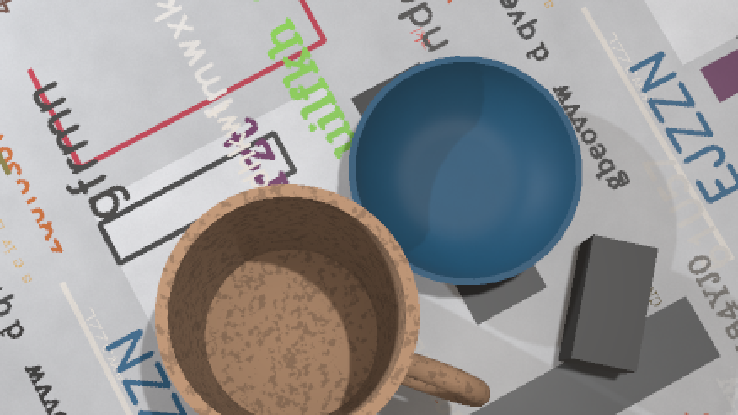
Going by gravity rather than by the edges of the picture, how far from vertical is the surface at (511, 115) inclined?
49 degrees.
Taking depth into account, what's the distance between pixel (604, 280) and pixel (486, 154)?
82 mm.
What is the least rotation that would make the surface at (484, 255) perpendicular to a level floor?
48 degrees.
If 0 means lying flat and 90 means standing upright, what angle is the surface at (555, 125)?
60 degrees.
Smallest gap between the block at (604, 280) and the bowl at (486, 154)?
12 mm.
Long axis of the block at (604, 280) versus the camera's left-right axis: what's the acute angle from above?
79 degrees.
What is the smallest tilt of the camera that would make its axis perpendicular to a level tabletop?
12 degrees.
